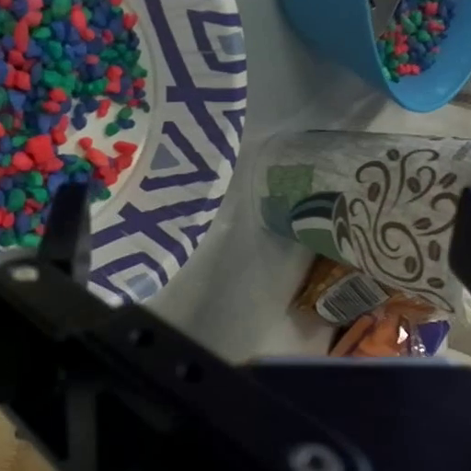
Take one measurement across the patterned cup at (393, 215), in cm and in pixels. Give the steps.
True size ≈ 7.0 cm
Edge pixels: (391, 286), (396, 135)
Size in the image = √((396 − 391)² + (286 − 135)²) = 151 px
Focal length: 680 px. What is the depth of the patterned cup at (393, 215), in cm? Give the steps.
Depth = focal length × true size ÷ size in the image = 680 × 7.0 ÷ 151 = 31.5 cm
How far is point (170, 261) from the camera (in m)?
0.261
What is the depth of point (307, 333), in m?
0.429
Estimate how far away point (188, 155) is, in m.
0.278
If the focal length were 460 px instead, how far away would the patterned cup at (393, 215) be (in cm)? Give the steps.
Depth = focal length × true size ÷ size in the image = 460 × 7.0 ÷ 151 = 21.3 cm
